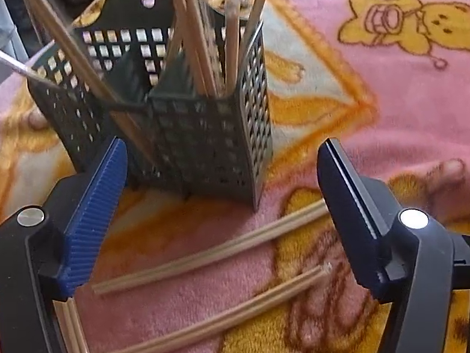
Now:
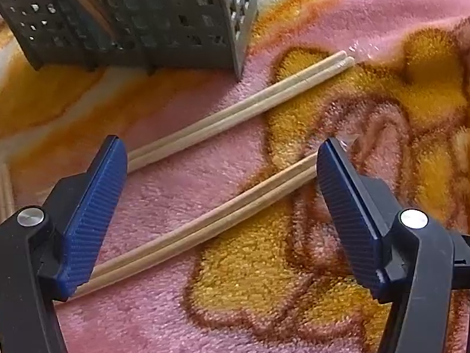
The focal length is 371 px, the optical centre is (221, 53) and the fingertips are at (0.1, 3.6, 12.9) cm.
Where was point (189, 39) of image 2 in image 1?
[219, 179]
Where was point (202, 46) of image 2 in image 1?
[229, 184]
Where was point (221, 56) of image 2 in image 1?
[243, 193]
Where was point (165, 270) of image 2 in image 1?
[197, 347]
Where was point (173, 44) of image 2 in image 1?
[206, 180]
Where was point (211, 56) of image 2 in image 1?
[235, 191]
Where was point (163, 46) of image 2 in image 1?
[198, 181]
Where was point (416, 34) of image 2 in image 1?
[395, 179]
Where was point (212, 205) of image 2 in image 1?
[233, 304]
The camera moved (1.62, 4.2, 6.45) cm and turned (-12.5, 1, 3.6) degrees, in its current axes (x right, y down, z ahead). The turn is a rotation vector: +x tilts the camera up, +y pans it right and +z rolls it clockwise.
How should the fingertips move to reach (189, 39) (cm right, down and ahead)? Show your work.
In image 1: (219, 179)
Lens distortion: too large to triangulate
Depth: about 20.7 cm
Right of the camera = (x - centre x) * depth / focal length = (189 - 221) * 20.7 / 371 = -1.8 cm
Down from the camera = (y - centre y) * depth / focal length = (39 - 53) * 20.7 / 371 = -0.8 cm
From the fingertips = (right, down, depth) - fingertips = (-1.8, -0.8, 20.7) - (0.1, 3.6, 12.9) = (-1.9, -4.4, 7.8) cm
Between the fingers? no
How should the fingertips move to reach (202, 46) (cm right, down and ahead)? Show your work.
In image 1: (229, 184)
Lens distortion: too large to triangulate
Depth: about 20.8 cm
Right of the camera = (x - centre x) * depth / focal length = (202 - 221) * 20.8 / 371 = -1.1 cm
Down from the camera = (y - centre y) * depth / focal length = (46 - 53) * 20.8 / 371 = -0.4 cm
From the fingertips = (right, down, depth) - fingertips = (-1.1, -0.4, 20.8) - (0.1, 3.6, 12.9) = (-1.2, -4.0, 7.9) cm
Between the fingers? no
